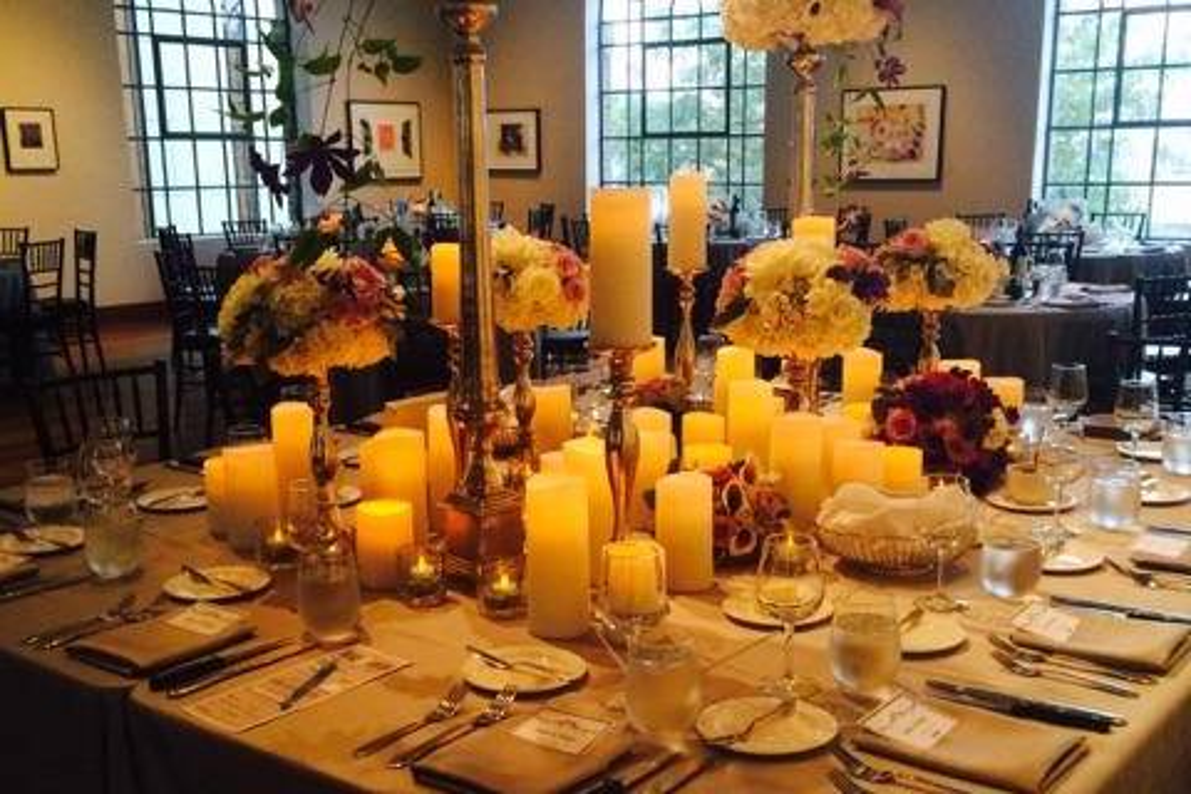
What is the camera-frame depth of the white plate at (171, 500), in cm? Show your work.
Edge pixels: (136, 504), (206, 496)
True size parallel to the image plane ≈ 14.2 cm
Size in pixels = √((206 − 136)² + (504 − 496)²) = 70 px
Focal length ≈ 1170 px
Depth = focal length × true size ÷ size in pixels = 1170 × 14.2 ÷ 70 = 237.3 cm
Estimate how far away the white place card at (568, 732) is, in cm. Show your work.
Edge pixels: (511, 733), (612, 726)
True size parallel to the image plane ≈ 11.8 cm
Size in pixels = √((612 − 511)² + (733 − 726)²) = 101 px
Depth = focal length × true size ÷ size in pixels = 1170 × 11.8 ÷ 101 = 136.7 cm
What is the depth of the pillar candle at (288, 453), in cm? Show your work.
Edge pixels: (291, 401), (291, 520)
True size parallel to the image plane ≈ 22.0 cm
Size in pixels = 520 − 401 = 119 px
Depth = focal length × true size ÷ size in pixels = 1170 × 22.0 ÷ 119 = 216.3 cm
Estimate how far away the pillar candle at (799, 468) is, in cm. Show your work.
Edge pixels: (795, 411), (802, 523)
True size parallel to the image plane ≈ 20.0 cm
Size in pixels = √((802 − 795)² + (523 − 411)²) = 112 px
Depth = focal length × true size ÷ size in pixels = 1170 × 20.0 ÷ 112 = 208.9 cm
